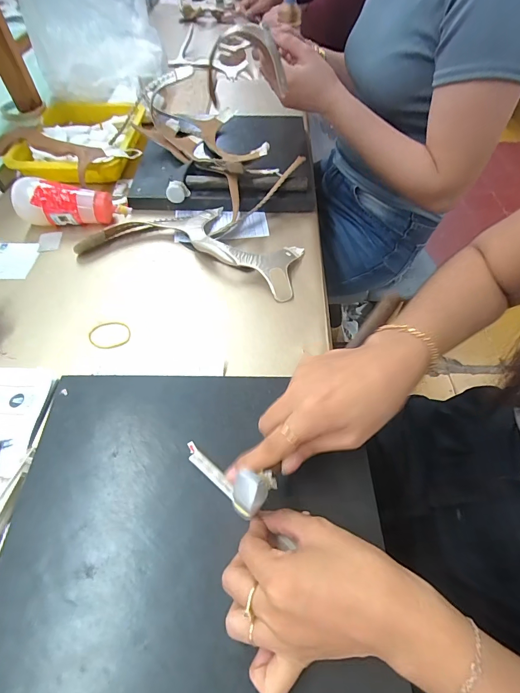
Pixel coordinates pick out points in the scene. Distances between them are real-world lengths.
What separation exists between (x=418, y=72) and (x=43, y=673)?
0.73 metres

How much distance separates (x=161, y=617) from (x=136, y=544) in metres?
0.05

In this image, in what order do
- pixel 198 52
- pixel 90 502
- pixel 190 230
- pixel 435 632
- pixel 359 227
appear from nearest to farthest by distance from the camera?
pixel 435 632
pixel 90 502
pixel 190 230
pixel 359 227
pixel 198 52

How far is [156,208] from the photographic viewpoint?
1.845ft

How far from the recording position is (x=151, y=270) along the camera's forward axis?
0.50 m

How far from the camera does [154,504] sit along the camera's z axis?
11.65 inches

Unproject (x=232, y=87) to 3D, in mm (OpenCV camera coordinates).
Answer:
(-69, -641, 871)

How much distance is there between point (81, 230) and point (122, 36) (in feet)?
1.79

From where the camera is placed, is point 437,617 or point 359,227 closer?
point 437,617

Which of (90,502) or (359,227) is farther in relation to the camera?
(359,227)

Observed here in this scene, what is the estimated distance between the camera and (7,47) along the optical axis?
610 mm

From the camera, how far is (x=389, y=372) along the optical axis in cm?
25.9

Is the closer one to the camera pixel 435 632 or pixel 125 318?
pixel 435 632

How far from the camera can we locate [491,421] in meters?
0.39

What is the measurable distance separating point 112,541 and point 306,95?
56.0 cm

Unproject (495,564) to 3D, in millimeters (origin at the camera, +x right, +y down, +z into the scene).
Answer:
(213, 197, 319)

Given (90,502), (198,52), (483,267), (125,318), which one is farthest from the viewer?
(198,52)

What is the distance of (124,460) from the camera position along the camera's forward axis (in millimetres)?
316

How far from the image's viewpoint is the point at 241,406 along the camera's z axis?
35.1 centimetres

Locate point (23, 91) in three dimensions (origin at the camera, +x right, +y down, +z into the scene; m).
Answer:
(-0.449, -0.483, 0.667)

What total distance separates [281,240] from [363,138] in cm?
19.7

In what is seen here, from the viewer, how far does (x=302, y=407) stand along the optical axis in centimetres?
25.0

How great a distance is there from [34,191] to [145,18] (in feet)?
1.82
